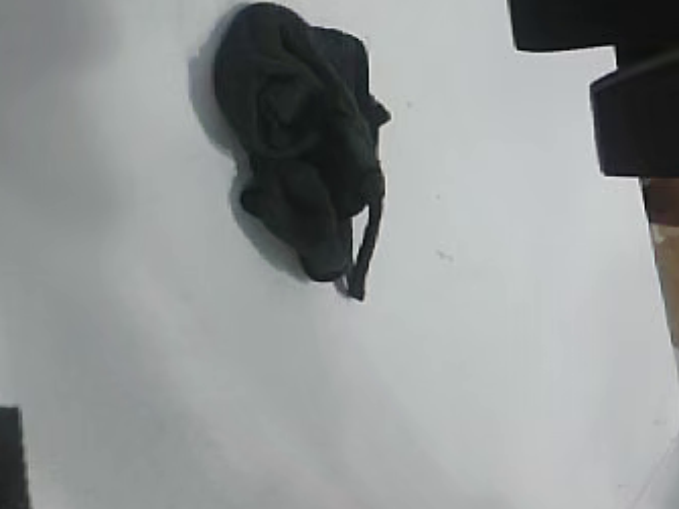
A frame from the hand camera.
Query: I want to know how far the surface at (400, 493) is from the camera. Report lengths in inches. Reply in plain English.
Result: Seen from the camera, the surface at (400, 493) lies at a depth of 19.7 in.
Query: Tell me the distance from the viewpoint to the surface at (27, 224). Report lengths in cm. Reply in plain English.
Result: The distance between the lens and the surface at (27, 224) is 34.4 cm.
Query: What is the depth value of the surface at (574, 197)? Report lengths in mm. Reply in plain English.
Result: The surface at (574, 197) is at a depth of 659 mm.
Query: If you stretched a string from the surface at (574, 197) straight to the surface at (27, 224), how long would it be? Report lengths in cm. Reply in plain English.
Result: The distance from the surface at (574, 197) to the surface at (27, 224) is 40.4 cm.
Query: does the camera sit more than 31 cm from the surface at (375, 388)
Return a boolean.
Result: true
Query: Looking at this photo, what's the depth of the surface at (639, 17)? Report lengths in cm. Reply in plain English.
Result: From where the picture was taken, the surface at (639, 17) is about 27.4 cm away.
